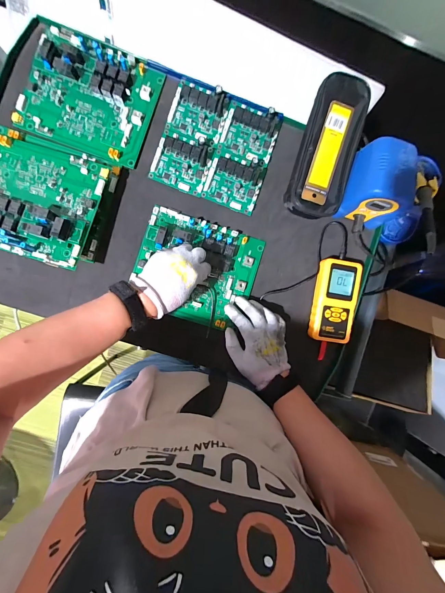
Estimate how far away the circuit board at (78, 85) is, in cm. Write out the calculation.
Opposite edges: (29, 72), (151, 120)
Real size ≈ 21.5 cm
Size in the image = √((151 - 29)² + (120 - 72)²) = 131 px
Focal length ≈ 270 px
Distance from the camera = focal length × real size / size in the image = 270 × 21.5 / 131 = 44.3 cm
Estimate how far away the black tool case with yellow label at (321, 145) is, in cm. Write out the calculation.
Opposite edges: (350, 74), (305, 217)
Real size ≈ 25.7 cm
Size in the image = √((350 - 305)² + (217 - 74)²) = 150 px
Distance from the camera = focal length × real size / size in the image = 270 × 25.7 / 150 = 46.3 cm
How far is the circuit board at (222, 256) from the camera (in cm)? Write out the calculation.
Opposite edges: (138, 251), (252, 289)
Real size ≈ 20.3 cm
Size in the image = √((252 - 138)² + (289 - 251)²) = 120 px
Distance from the camera = focal length × real size / size in the image = 270 × 20.3 / 120 = 45.7 cm
